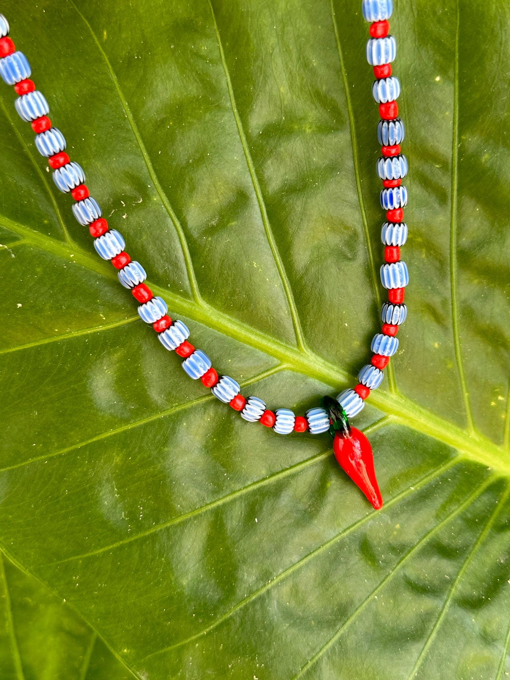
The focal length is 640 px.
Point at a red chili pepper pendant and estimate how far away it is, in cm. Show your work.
Position in the image: (358, 464)
Edges: (338, 432), (379, 509)
Size in pixels = sqrt((379 - 338)**2 + (509 - 432)**2) = 87 px
Actual size ~ 2.0 cm
Depth = focal length * actual size / size in pixels = 640 * 2.0 / 87 = 14.7 cm
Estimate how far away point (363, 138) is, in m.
0.149
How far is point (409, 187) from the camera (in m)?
0.152
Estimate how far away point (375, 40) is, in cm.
13.8
